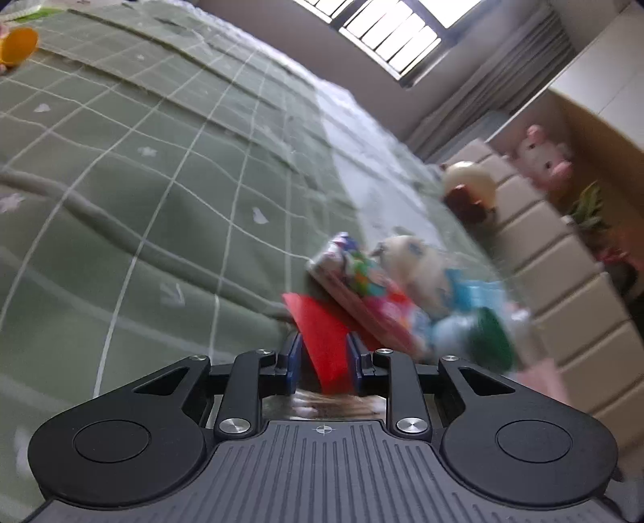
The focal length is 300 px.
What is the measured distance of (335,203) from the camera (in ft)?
1.110

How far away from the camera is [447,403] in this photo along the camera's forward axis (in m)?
0.077

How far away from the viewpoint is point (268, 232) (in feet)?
0.723

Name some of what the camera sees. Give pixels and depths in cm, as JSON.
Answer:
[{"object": "red pouch", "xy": [324, 342], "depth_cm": 18.2}, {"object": "quilt", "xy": [120, 181], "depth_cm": 13.8}]

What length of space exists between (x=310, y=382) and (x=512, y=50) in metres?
2.446

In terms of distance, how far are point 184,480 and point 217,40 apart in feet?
2.427

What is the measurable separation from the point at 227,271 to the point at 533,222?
3.628 ft

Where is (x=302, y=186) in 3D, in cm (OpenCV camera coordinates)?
(-2.2, -8.3, 30.8)

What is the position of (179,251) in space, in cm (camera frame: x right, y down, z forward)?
(-7.9, -0.8, 15.2)

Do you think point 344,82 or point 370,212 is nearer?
point 370,212

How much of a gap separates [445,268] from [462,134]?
1942 mm

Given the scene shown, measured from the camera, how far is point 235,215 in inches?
8.00

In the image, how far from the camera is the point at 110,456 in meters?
0.041

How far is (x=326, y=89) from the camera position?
0.868 meters

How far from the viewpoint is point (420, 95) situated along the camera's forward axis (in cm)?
182.1

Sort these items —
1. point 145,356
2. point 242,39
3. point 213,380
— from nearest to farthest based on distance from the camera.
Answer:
point 213,380, point 145,356, point 242,39

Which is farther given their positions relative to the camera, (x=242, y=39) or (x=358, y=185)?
(x=242, y=39)

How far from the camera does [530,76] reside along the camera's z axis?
4.920ft
